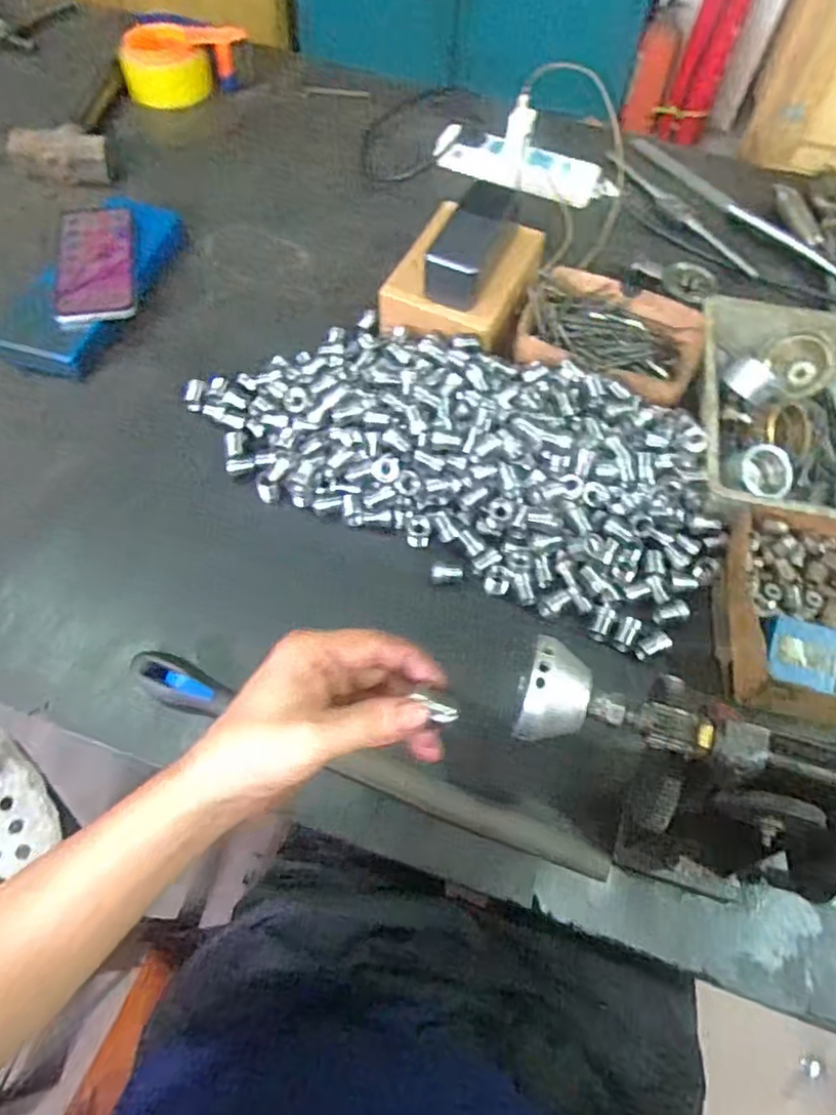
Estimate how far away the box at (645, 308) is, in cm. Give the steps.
Edge pixels: (523, 310), (700, 363)
Actual size across the line of sight ≈ 18.6 cm
Size in the image = √((700 − 523)² + (363 − 310)²) = 185 px
Focal length ≈ 650 px
Distance from the camera = focal length × actual size / size in the image = 650 × 18.6 / 185 = 65.4 cm
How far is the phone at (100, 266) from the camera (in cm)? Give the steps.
Edge pixels: (95, 208), (95, 322)
Actual size across the line of sight ≈ 11.6 cm
Size in the image = 322 − 208 = 114 px
Distance from the camera = focal length × actual size / size in the image = 650 × 11.6 / 114 = 66.1 cm
